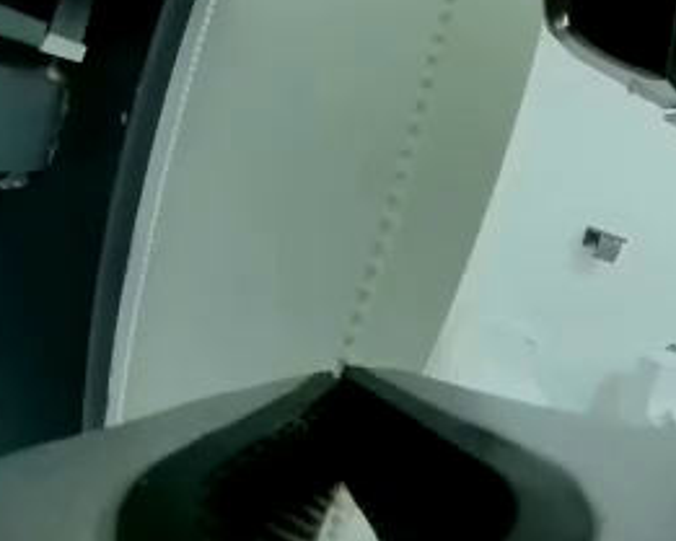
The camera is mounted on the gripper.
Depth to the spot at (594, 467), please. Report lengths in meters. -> 0.061
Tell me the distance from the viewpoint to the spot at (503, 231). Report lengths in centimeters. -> 172.1
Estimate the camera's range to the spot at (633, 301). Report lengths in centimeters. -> 170.5
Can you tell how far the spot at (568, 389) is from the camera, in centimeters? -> 183.3
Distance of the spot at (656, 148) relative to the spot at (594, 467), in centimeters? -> 218.3
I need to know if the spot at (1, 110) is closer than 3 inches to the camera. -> no
